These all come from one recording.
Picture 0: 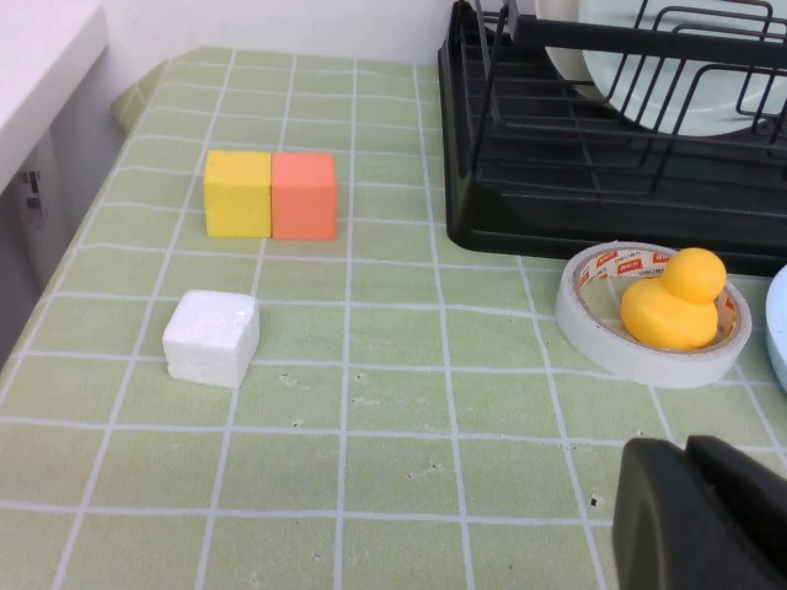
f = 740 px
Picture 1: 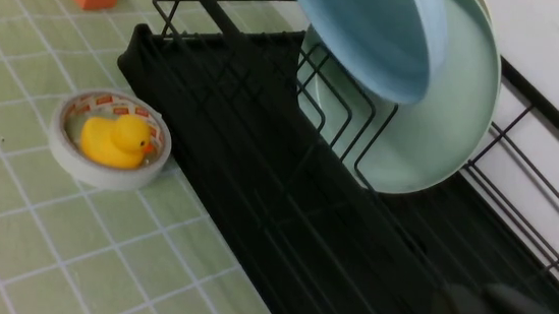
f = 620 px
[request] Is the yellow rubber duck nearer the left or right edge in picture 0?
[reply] right
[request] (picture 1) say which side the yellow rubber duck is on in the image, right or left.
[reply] left
